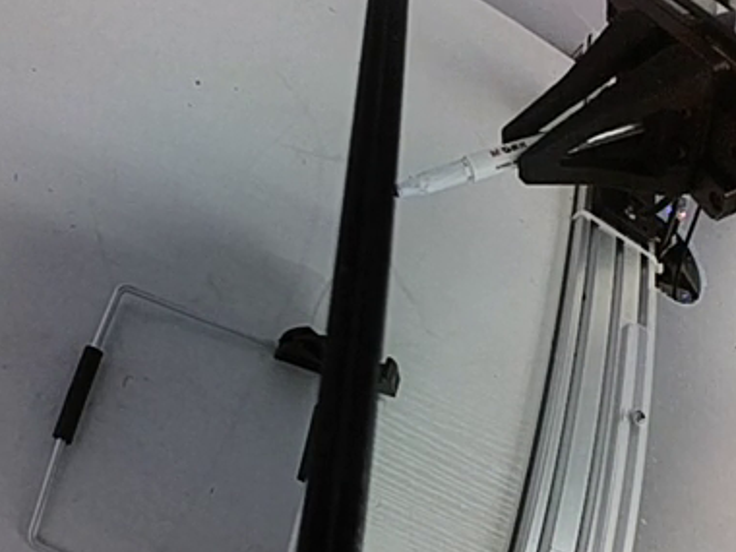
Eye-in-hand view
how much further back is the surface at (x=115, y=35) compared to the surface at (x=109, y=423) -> About 13.3 cm.
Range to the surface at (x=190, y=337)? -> About 36.0 cm.
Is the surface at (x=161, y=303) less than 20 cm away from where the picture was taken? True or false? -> False.
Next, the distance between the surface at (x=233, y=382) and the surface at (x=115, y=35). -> About 28.3 cm.
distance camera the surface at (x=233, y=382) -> About 35.8 cm.
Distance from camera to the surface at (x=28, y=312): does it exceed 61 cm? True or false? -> False.
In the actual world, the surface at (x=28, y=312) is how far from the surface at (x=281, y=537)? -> About 18.3 cm.
